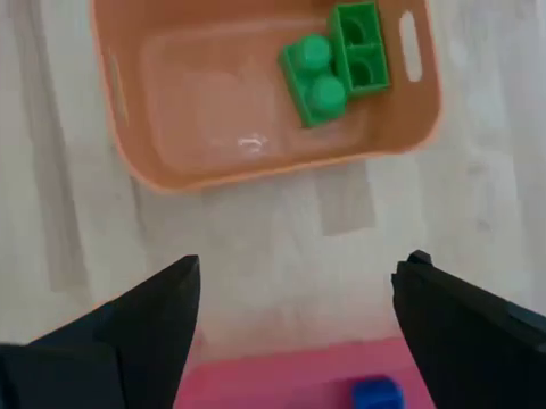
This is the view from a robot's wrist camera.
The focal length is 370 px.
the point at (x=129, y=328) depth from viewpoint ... 6.2 centimetres
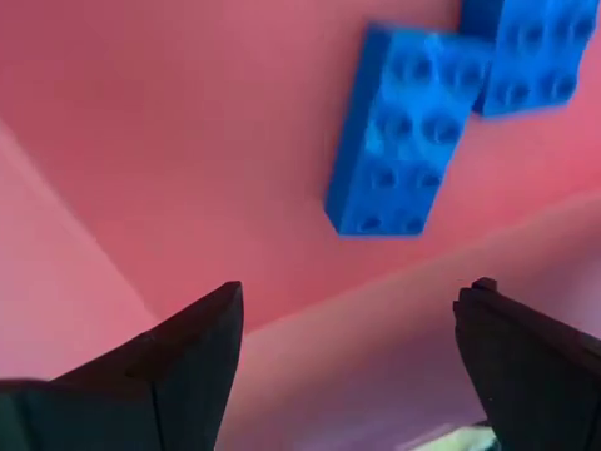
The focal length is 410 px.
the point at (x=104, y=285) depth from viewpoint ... 14.7 centimetres
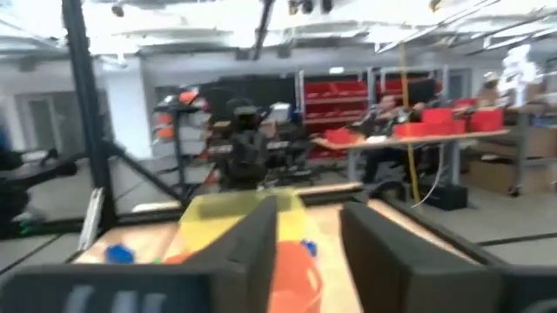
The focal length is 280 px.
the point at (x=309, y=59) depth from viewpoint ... 475.6 centimetres
